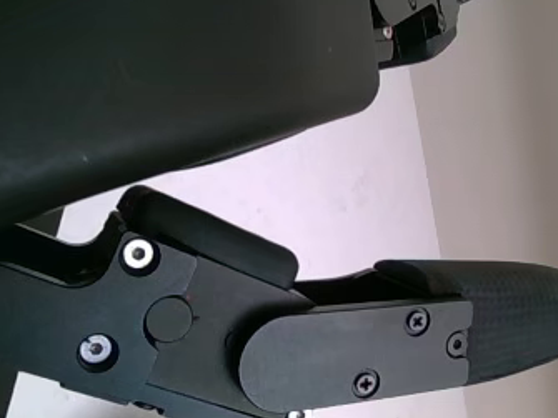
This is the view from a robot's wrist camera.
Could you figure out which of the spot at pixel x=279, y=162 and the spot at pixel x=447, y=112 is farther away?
the spot at pixel x=447, y=112
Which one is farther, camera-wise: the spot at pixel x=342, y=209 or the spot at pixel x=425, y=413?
the spot at pixel x=425, y=413
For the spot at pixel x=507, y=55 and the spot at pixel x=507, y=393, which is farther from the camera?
the spot at pixel x=507, y=393
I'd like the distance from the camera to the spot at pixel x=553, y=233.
47.2 cm
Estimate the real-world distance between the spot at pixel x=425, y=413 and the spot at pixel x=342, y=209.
19.2 cm
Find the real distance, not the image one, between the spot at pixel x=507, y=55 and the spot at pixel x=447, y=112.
5.6 cm
